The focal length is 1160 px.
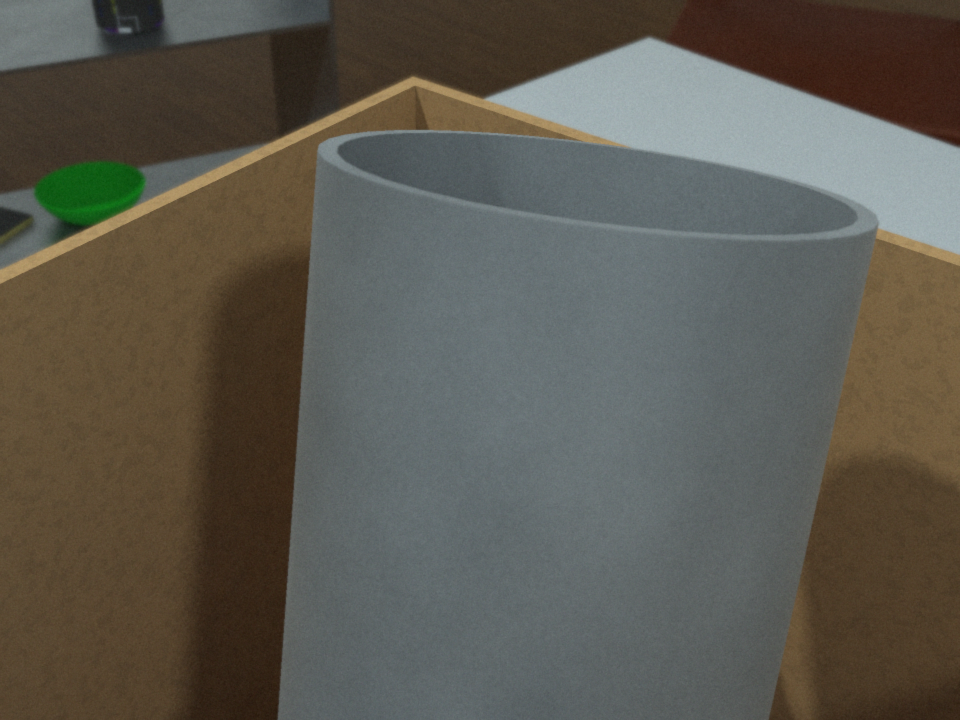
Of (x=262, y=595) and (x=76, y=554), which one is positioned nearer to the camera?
(x=76, y=554)

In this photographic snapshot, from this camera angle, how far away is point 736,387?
0.506 ft

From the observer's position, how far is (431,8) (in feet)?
9.982

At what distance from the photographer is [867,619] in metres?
0.302

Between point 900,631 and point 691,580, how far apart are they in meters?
0.161

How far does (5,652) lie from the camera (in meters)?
0.268

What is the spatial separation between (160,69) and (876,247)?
8.678 feet

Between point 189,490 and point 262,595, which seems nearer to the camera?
point 189,490

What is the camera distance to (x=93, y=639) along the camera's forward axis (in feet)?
0.955

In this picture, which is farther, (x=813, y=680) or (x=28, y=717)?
(x=813, y=680)

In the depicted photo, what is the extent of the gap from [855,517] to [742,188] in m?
0.113

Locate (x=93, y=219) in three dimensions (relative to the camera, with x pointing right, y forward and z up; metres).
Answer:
(-0.502, 1.503, 0.182)

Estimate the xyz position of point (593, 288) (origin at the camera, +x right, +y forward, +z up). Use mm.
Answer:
(14, 146, 9)

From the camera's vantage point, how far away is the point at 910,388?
0.861ft

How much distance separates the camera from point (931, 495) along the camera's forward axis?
272 mm

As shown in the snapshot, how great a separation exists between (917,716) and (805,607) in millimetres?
40

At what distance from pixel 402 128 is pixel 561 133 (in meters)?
0.049

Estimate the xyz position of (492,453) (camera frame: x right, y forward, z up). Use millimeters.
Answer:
(2, 155, -13)

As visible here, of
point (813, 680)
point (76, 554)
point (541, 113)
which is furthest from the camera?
point (541, 113)

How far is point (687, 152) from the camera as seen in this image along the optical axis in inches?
30.74

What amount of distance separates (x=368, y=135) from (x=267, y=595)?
188 mm

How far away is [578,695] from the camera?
16.4cm

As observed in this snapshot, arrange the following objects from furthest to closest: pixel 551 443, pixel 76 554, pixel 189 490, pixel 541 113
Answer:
pixel 541 113 → pixel 189 490 → pixel 76 554 → pixel 551 443
